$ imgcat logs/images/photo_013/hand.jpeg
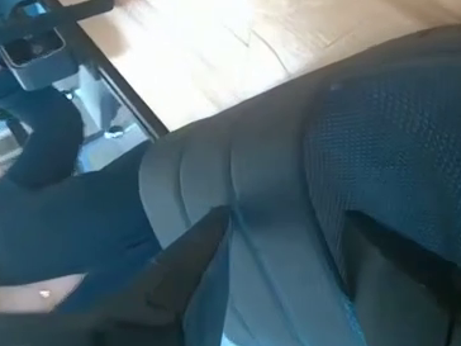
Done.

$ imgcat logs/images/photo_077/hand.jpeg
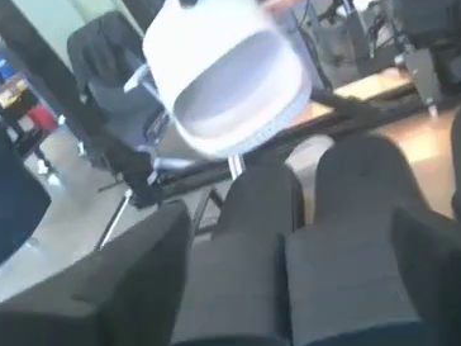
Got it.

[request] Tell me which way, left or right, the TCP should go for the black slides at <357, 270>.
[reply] Right.
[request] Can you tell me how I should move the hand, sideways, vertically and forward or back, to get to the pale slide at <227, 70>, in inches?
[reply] Left: 1.2 inches, up: 0.3 inches and forward: 8.2 inches.
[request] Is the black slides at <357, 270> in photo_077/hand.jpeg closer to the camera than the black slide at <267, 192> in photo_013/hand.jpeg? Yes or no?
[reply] No.
